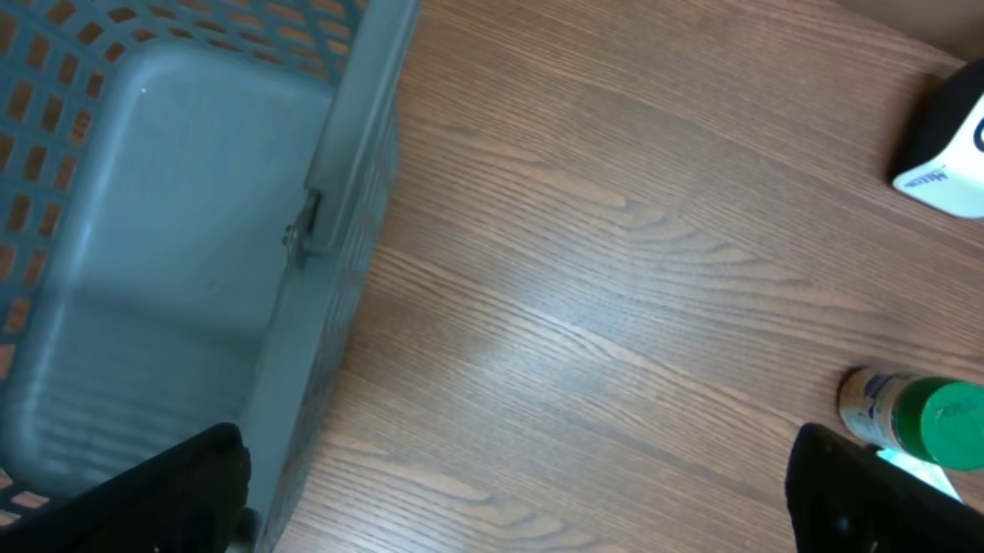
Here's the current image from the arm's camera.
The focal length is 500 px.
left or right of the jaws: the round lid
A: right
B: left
A

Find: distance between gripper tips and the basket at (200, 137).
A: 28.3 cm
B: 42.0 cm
B

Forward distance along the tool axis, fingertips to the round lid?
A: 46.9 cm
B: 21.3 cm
B

